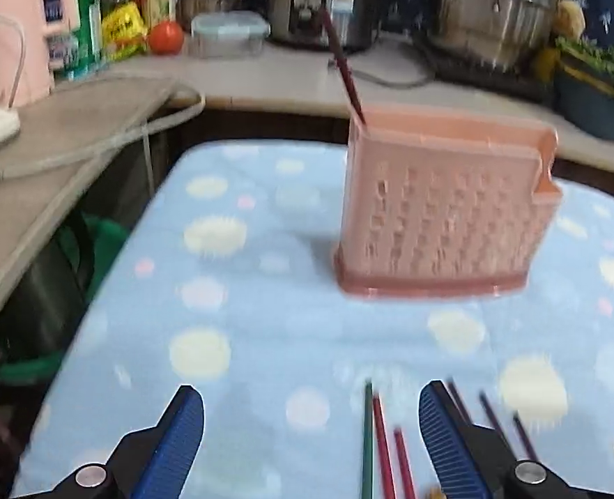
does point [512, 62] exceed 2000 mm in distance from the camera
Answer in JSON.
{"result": false}
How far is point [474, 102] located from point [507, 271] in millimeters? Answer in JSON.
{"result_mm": 480}
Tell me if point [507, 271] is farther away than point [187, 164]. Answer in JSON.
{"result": false}
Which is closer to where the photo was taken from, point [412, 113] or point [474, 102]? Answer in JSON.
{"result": "point [412, 113]"}
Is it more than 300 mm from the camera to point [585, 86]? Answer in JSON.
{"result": true}
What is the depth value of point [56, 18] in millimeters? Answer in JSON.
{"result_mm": 520}
